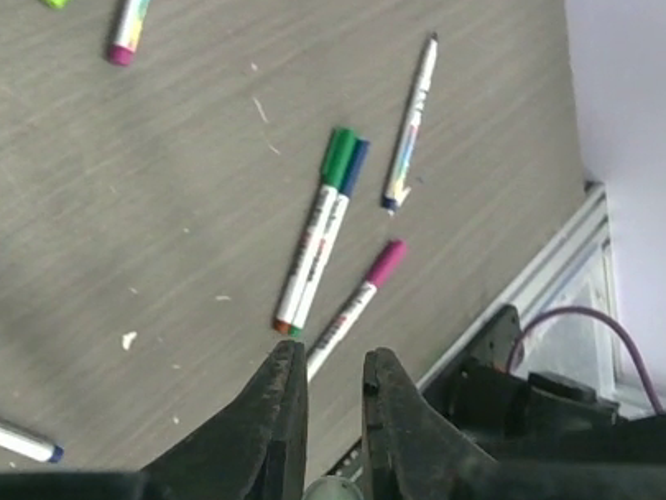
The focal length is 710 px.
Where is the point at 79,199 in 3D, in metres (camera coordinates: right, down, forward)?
(-0.125, -0.025, 0.353)

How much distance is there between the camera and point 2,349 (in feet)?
1.107

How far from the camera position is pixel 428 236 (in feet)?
1.871

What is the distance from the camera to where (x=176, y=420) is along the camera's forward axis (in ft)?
1.376

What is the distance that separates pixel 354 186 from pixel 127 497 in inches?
17.86

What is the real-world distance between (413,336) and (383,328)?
4.2cm

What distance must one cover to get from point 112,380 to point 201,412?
68 millimetres

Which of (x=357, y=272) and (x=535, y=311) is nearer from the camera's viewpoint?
(x=357, y=272)

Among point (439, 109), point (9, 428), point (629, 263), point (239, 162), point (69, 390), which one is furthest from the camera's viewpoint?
point (629, 263)

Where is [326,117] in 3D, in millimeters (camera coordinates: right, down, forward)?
(-4, -86, 465)

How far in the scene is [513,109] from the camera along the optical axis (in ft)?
2.066

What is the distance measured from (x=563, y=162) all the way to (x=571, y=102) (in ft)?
0.193

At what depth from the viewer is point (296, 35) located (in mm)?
435

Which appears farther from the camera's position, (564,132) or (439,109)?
(564,132)

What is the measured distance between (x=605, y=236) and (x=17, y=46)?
26.47 inches

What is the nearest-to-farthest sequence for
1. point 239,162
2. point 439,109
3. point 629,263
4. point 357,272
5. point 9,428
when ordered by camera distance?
point 9,428
point 239,162
point 357,272
point 439,109
point 629,263

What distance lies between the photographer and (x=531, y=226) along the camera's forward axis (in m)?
0.690

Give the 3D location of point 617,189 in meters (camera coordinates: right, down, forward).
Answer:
(0.312, -0.066, 0.774)

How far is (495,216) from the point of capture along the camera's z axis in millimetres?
637

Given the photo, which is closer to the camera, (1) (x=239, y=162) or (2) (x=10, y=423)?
(2) (x=10, y=423)

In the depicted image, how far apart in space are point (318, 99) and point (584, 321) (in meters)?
0.497

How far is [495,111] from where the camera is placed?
0.607 meters

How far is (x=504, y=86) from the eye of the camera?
0.612m
